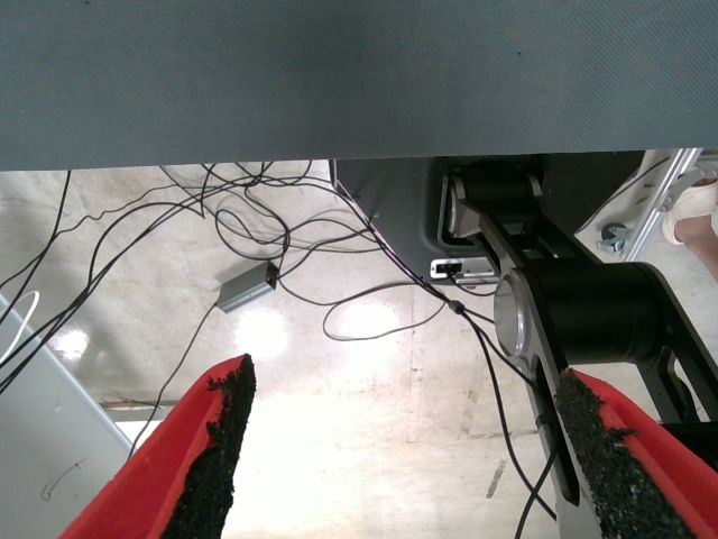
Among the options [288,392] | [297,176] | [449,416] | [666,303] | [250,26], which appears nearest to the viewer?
[250,26]

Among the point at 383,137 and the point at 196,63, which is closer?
the point at 196,63

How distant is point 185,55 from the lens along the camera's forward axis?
6.39 inches

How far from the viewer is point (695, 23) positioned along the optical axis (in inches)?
6.45

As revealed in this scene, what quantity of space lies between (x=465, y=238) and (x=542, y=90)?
786mm

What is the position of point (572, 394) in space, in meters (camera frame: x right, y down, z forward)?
(0.044, 0.026, 0.093)

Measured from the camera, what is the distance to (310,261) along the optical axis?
1422mm

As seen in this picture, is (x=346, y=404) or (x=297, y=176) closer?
(x=297, y=176)

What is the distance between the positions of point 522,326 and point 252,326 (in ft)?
4.227

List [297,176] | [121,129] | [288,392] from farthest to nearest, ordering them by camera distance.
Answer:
[288,392] > [297,176] > [121,129]

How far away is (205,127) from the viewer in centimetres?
18.1

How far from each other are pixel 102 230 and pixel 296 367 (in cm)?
88.2

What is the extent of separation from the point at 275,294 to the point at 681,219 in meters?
1.259

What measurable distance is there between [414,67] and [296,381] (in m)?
1.813

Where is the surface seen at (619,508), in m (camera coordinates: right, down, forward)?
(0.043, 0.040, 0.073)

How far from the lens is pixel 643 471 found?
0.222 feet

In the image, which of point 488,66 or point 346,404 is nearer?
point 488,66

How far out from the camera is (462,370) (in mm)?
1861

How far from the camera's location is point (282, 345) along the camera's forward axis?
5.593 ft

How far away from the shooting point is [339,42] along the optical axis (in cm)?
16.2

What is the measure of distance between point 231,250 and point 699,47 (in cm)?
133.1

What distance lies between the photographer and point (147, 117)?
6.96 inches

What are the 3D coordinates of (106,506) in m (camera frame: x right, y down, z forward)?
(-0.037, 0.033, 0.060)
